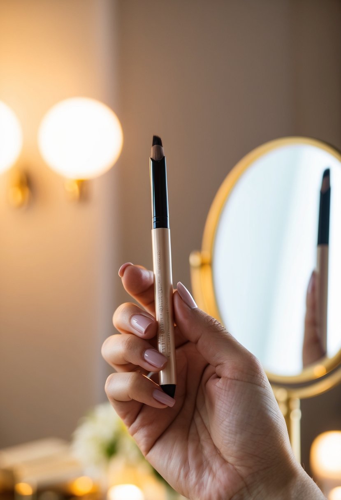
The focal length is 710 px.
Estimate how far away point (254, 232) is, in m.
0.506
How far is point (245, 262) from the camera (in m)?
0.510
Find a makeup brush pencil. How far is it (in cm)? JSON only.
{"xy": [162, 265], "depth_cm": 38.2}
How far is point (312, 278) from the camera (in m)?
0.459
